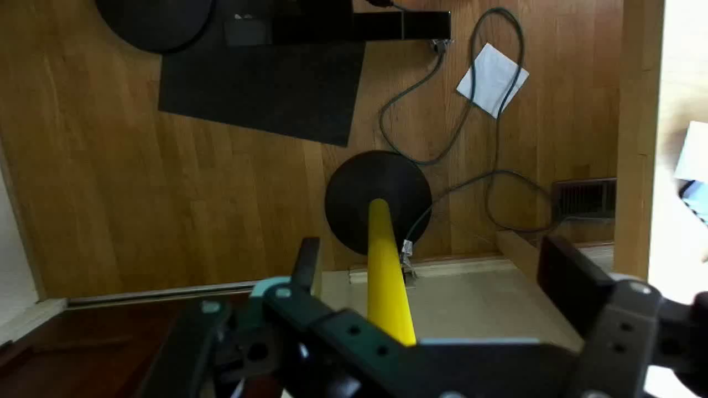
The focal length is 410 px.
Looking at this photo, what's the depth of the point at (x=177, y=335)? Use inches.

Roughly 4 inches from the viewpoint.

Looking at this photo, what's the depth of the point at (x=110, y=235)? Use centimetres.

Roughly 130 centimetres from the viewpoint.

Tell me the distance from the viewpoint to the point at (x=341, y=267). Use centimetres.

129 centimetres from the camera.

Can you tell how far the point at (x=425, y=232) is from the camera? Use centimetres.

The depth is 125 centimetres.

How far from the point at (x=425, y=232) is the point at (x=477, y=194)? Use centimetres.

Straight line: 20 centimetres.

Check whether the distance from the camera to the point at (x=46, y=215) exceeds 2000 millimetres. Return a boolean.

False

